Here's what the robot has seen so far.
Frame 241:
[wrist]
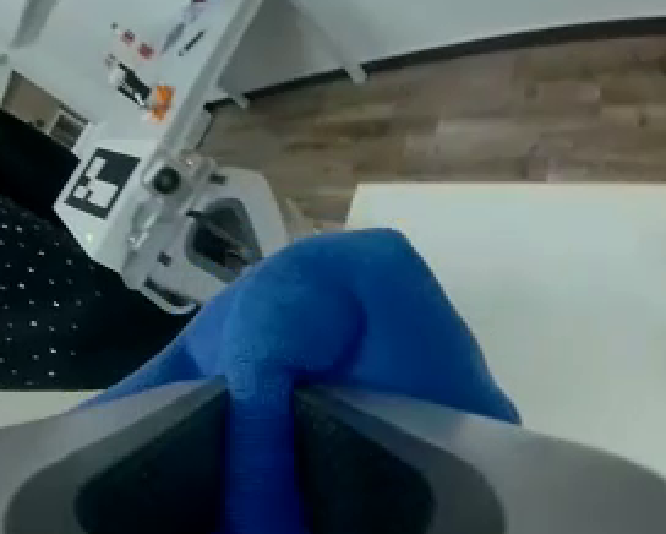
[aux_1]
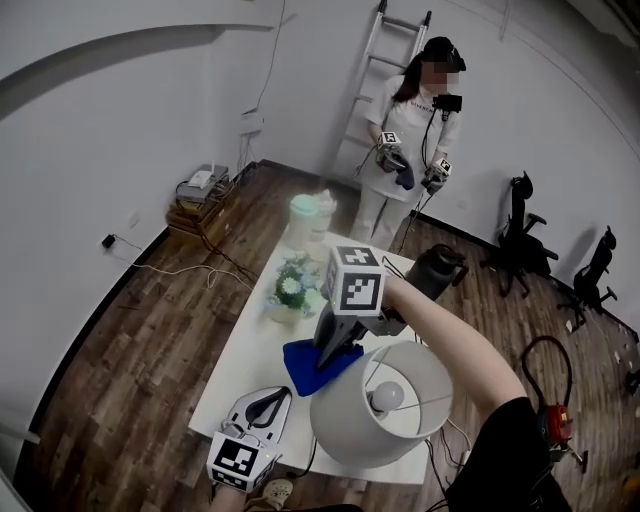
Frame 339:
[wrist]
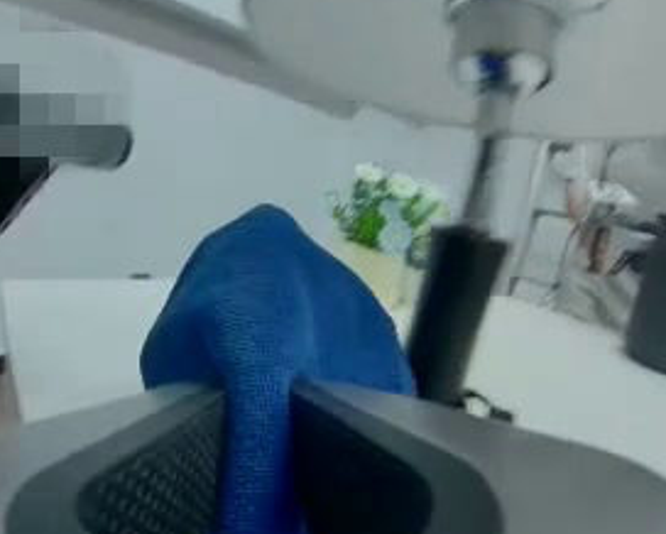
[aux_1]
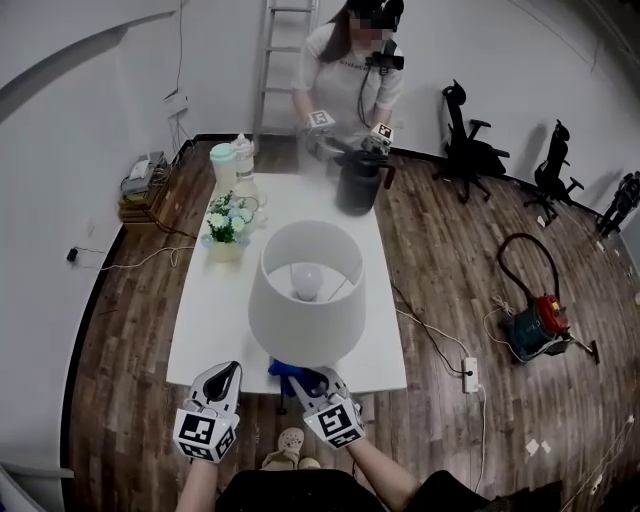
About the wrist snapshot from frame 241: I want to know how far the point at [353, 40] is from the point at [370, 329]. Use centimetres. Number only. 173
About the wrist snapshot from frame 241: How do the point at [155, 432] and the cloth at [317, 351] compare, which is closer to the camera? point at [155, 432]
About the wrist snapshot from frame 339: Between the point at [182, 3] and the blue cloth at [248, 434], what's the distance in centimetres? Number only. 152
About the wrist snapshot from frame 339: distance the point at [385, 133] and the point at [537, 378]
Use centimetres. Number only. 212
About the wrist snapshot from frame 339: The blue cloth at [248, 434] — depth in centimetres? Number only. 10
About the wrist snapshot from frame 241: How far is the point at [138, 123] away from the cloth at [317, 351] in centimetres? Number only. 140
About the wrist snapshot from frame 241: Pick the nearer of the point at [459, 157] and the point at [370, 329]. point at [370, 329]
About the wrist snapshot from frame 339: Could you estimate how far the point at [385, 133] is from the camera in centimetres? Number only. 229
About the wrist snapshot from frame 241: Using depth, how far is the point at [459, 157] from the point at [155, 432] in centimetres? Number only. 140
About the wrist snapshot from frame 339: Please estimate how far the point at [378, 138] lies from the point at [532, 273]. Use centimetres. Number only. 121
